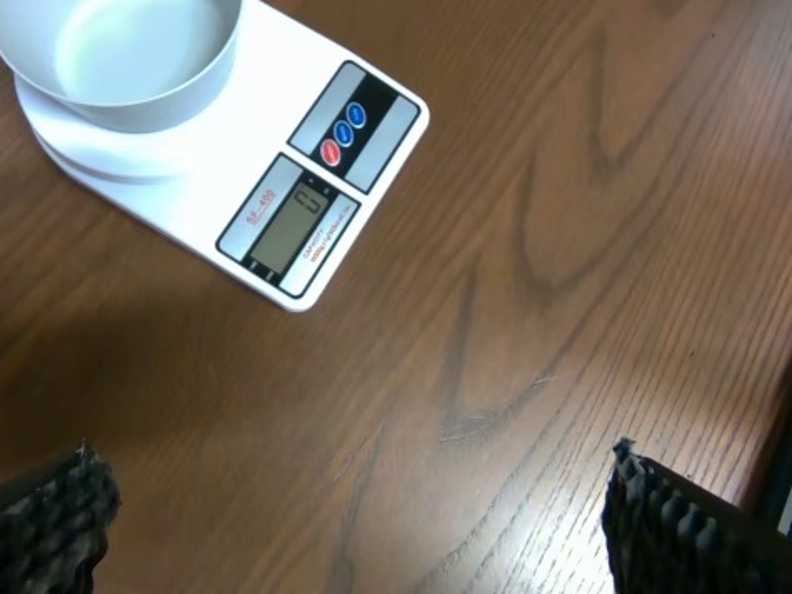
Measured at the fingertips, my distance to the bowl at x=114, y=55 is 29 cm.
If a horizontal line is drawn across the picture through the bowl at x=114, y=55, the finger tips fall below it.
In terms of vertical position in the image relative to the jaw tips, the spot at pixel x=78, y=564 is further down.
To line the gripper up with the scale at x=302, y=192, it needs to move 3 cm left.
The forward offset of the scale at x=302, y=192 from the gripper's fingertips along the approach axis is 23 cm.
